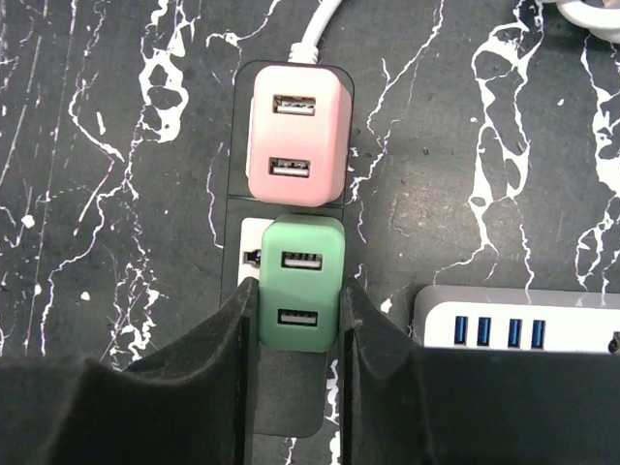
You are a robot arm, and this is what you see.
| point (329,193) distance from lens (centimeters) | 12.5 |
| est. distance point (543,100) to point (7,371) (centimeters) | 21.3 |
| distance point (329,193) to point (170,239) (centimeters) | 11.8 |
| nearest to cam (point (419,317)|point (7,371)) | point (7,371) |
